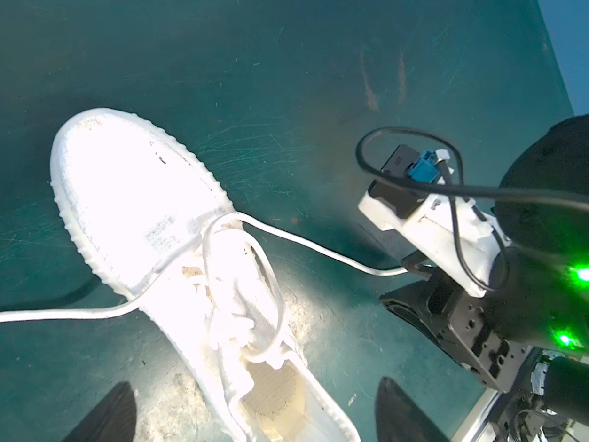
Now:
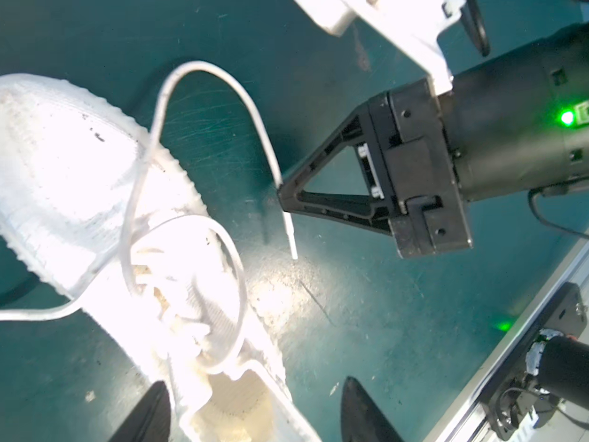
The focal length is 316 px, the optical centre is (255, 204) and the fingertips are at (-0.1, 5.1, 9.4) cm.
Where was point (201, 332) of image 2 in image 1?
[246, 326]
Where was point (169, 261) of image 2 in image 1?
[217, 265]
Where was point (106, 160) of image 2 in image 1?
[166, 180]
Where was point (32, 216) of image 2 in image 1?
[106, 224]
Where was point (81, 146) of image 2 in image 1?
[147, 167]
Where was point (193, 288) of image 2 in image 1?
[236, 290]
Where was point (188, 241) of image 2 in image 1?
[230, 250]
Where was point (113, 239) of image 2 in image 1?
[169, 246]
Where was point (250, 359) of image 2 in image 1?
[289, 350]
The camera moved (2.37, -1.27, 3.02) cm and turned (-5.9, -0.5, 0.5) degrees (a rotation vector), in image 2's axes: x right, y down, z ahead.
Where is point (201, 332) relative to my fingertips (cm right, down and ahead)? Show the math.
In image 1: (246, 326)
Lens distortion: small
Corrected for the turn = (246, 326) rotated by (5.9, 0.5, -0.5) degrees = (250, 290)
Parallax in x = 250 − 201 = 49 px
Pixels from centre = 250 − 255 = -5 px
Depth = (focal length × move right − pixels from centre × move ahead) / parallax = (316 × 2.37 − (-5) × 3.02) / 49 = (748.92 − (-15.1)) / 49 = 764.02 / 49 = 15.6 cm
Right of the camera ≈ -2.6 cm
Down from the camera ≈ 5.9 cm
From the fingertips = (right, down, depth) − fingertips = (-2.6, 5.9, 15.6) − (-0.1, 5.1, 9.4) = (-2.5, 0.8, 6.2) cm
Between the fingers? no
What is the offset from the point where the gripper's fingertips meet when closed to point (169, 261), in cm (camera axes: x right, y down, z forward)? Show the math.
In image 1: (217, 265)
Lens distortion: small
Corrected for the turn = (217, 265) rotated by (5.9, 0.5, -0.5) degrees = (221, 232)
Parallax in x = 221 − 169 = 52 px
Pixels from centre = 221 − 255 = -34 px
Depth = (focal length × move right − pixels from centre × move ahead) / parallax = (316 × 2.37 − (-34) × 3.02) / 52 = (748.92 − (-102.68)) / 52 = 851.6 / 52 = 16.4 cm
Right of the camera ≈ -4.4 cm
Down from the camera ≈ 2.7 cm
From the fingertips = (right, down, depth) − fingertips = (-4.4, 2.7, 16.4) − (-0.1, 5.1, 9.4) = (-4.3, -2.4, 7.0) cm
Between the fingers? no
